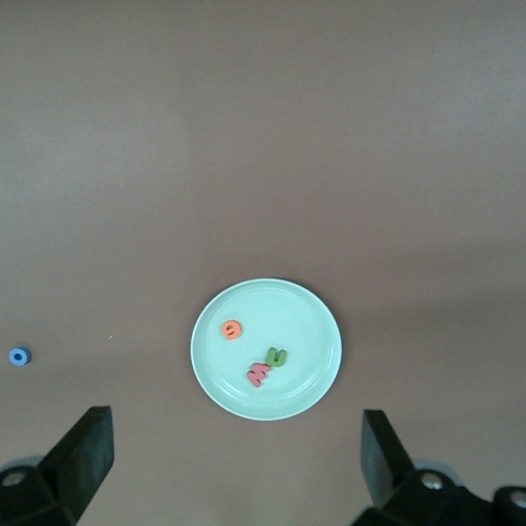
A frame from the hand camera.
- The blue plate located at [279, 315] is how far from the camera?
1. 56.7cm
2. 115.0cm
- 1.
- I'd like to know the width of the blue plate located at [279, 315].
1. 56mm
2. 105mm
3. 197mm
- 3.
